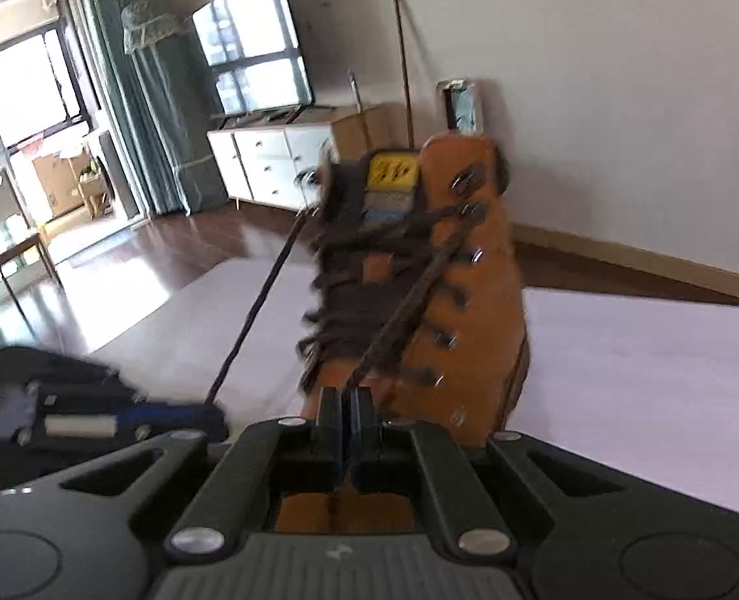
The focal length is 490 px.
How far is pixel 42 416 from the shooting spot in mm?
198

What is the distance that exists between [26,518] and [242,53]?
2712 millimetres

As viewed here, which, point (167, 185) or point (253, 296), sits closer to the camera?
point (253, 296)

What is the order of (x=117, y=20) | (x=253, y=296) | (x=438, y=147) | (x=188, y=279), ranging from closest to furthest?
(x=438, y=147)
(x=253, y=296)
(x=188, y=279)
(x=117, y=20)

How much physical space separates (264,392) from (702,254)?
1496mm

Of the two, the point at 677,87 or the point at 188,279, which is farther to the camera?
the point at 188,279

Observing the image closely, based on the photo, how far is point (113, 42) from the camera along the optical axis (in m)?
2.743

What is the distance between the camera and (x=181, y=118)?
118.05 inches

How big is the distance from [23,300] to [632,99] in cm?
352.4

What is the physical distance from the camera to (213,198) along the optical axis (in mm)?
3309

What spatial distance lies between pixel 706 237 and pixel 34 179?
4.878m

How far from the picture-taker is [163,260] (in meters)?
2.663

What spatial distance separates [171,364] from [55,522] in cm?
41.6

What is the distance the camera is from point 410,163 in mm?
233

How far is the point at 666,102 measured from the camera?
3.761 feet

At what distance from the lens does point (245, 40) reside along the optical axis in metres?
2.229

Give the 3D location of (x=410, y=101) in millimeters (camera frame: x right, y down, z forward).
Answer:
(176, -824, 1895)

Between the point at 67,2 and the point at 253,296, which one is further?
the point at 67,2

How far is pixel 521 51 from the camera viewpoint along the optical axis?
142.1cm

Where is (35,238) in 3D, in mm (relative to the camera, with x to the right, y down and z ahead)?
(-2073, -375, 2482)

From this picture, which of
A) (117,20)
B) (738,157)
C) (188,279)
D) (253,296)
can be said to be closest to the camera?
(253,296)

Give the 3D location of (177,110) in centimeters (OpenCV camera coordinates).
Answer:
(-131.1, -130.9, 296.3)

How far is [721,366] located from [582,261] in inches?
58.44
